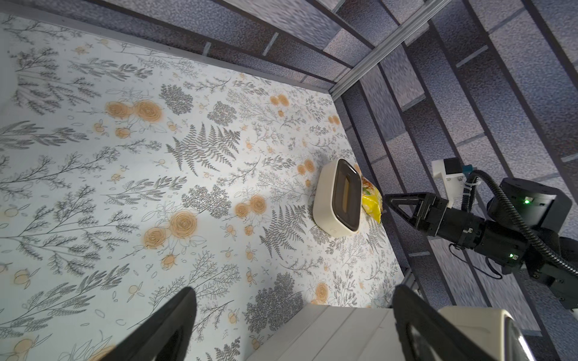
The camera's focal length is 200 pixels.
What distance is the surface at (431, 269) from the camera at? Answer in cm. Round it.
around 72 cm

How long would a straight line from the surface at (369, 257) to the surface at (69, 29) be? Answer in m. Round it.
around 0.80 m

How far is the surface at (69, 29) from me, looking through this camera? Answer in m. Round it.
around 0.32 m

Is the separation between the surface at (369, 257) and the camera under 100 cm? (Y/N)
Y

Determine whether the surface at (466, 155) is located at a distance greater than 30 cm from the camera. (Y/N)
Y

